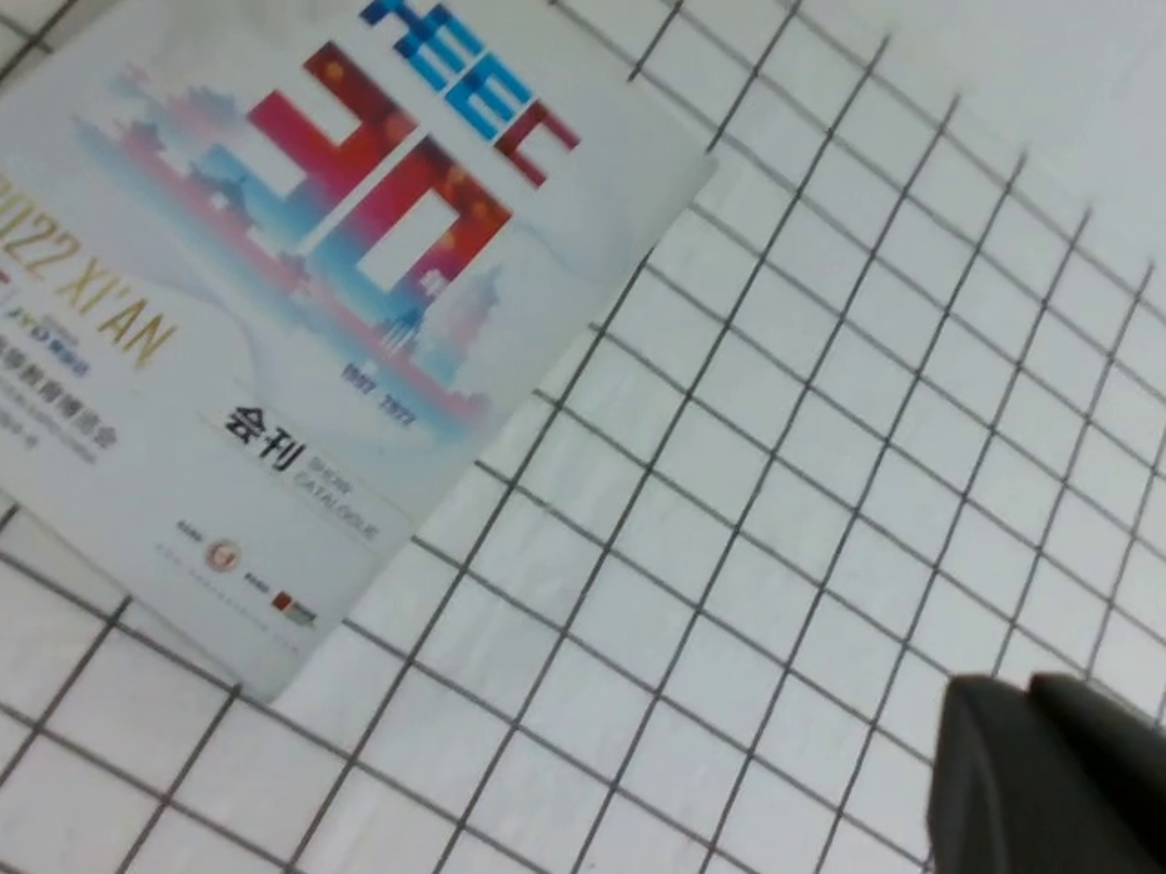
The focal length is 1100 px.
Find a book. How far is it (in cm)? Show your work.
Pixel: (310, 310)
Endpoints: (49, 58), (494, 434)
Span in the image = sqrt((494 - 49)^2 + (434 - 58)^2) = 583 px
True span ≈ 21.7 cm
Depth = focal length * true span / span in the image = 1100 * 21.7 / 583 = 40.9 cm
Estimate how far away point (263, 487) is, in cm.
40.8
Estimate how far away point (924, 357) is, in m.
0.550
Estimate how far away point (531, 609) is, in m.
0.447
